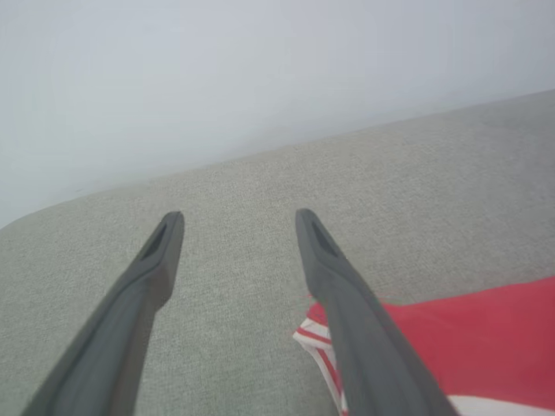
### Report the depth value at the point at (532, 394). A rough figure will do.
Approximately 162 mm.

### Tell me the distance from the viewpoint to the point at (551, 274). A rough figure will do.
224 mm.

### Please identify which of the point at (177, 67) and the point at (292, 330) is nearest the camera.
The point at (292, 330).

